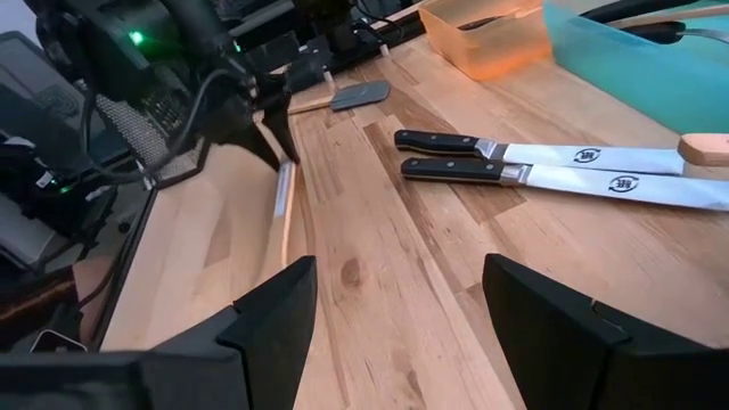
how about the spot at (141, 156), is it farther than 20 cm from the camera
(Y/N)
Y.
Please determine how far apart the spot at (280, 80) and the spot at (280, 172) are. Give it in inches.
4.1 in.
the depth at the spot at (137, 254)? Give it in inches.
17.4 in.
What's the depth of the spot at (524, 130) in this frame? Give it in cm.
36.0 cm.
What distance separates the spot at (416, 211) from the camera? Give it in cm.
33.0 cm.
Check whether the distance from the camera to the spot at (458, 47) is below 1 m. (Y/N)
Y.
